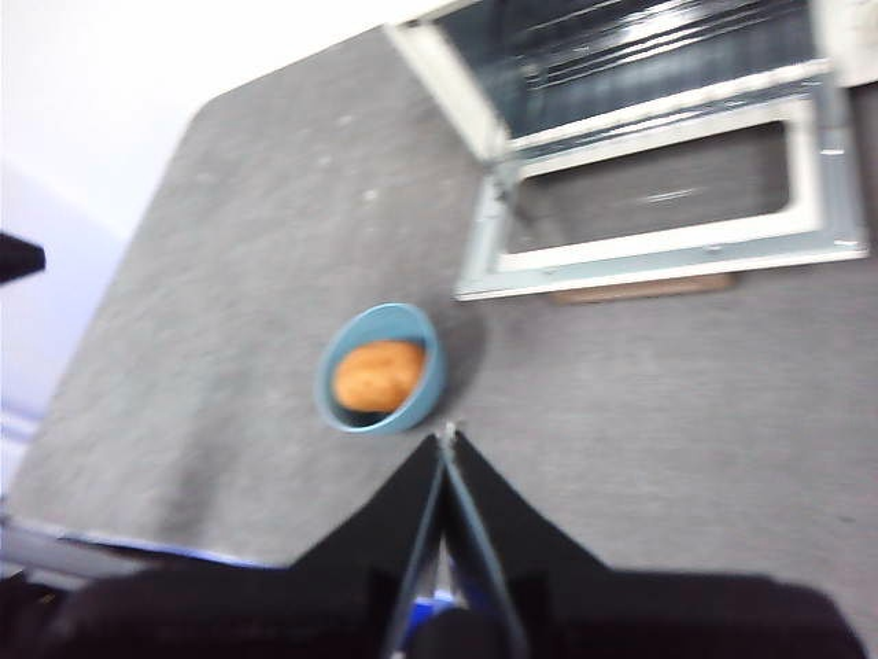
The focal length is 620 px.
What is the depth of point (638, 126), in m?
0.523
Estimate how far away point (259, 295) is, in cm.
74.6
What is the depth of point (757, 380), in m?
0.408
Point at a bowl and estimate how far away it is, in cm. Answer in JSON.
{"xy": [398, 321], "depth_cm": 55.2}
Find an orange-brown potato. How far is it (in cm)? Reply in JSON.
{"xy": [376, 376], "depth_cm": 50.8}
